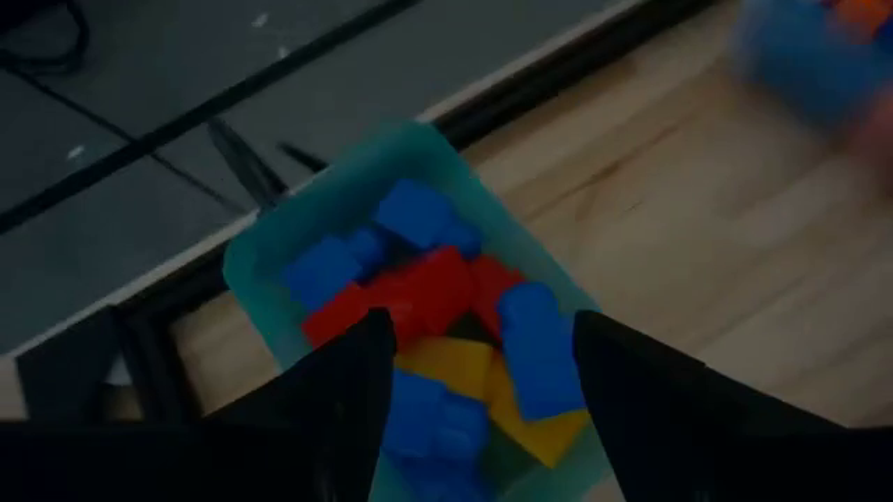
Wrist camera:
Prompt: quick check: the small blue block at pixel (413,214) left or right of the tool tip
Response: Looks like left.

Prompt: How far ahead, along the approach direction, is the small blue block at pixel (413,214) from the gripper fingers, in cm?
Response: Around 14.7cm forward.

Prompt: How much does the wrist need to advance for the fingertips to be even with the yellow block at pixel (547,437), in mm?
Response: 67mm forward.

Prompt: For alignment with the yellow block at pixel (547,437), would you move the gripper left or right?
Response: The answer is right.

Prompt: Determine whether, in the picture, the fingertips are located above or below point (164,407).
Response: The fingertips appear above point (164,407) in the picture.

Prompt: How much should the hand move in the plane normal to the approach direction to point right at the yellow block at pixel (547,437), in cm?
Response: Shift 3.4cm right and 9.2cm down.

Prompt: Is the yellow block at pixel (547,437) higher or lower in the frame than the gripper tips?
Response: The yellow block at pixel (547,437) is lower in the frame.

